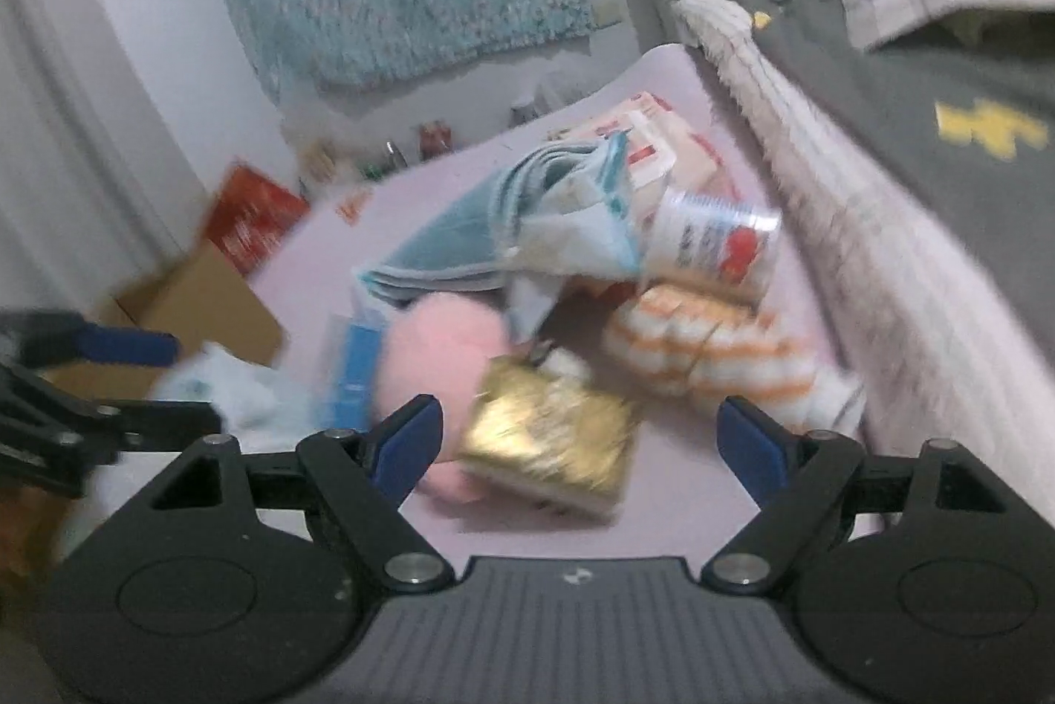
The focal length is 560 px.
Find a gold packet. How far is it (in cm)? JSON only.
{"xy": [547, 437], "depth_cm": 22.6}
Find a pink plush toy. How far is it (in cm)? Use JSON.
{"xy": [440, 346], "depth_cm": 26.4}
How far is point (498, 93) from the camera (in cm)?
184.7
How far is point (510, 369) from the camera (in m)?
0.246
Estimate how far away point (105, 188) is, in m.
1.310
